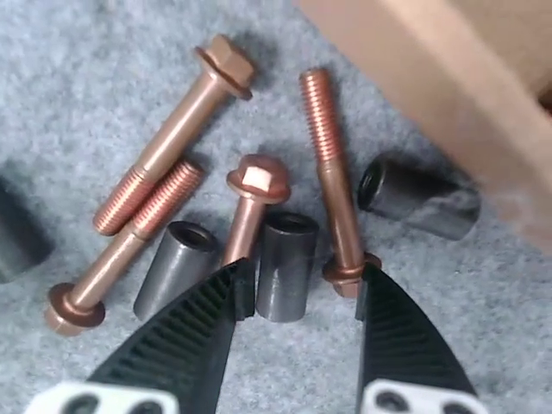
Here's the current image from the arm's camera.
Prompt: Checking: how far is point x=201, y=107 from my camera right now? (Unit: cm) Return JSON.
Response: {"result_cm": 11.2}

Prompt: What is the Euclidean distance between point x=87, y=287 and point x=252, y=326? (Unit: cm) Return JSON.
Response: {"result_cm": 6.1}

Prompt: delta depth point x=252, y=326 vs point x=30, y=231? (Unit: cm) Return JSON.
Response: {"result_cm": 2.3}

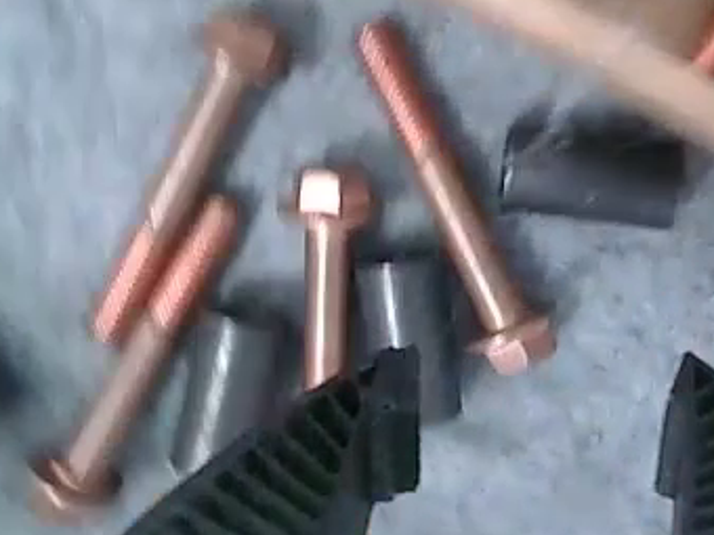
Prompt: Checking: how far is point x=465, y=471 from my camera right now? (Unit: cm) Return JSON.
Response: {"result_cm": 20.6}

Prompt: What is the Euclidean distance between point x=257, y=412 and point x=200, y=441? (Unit: cm) Return JSON.
Response: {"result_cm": 1.2}

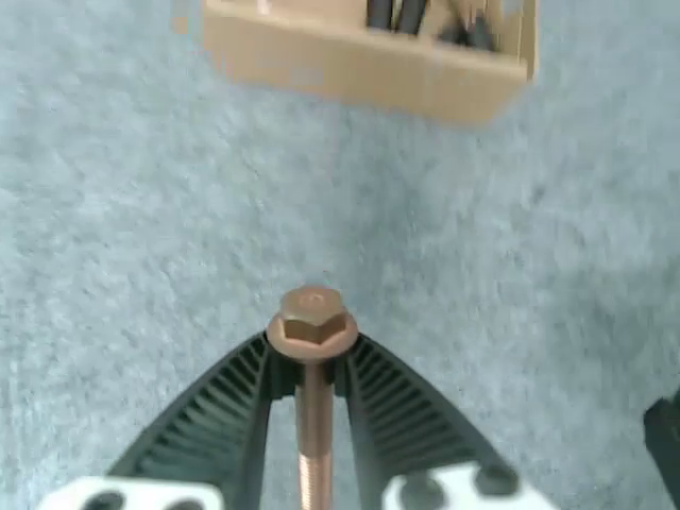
Prompt: Checking: how far is point x=267, y=391 from my camera right now? (Unit: cm) Return JSON.
Response: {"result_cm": 10.5}

Prompt: What is the Euclidean distance between point x=231, y=395 and point x=267, y=391? (Unit: cm) Return JSON.
Response: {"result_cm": 1.2}

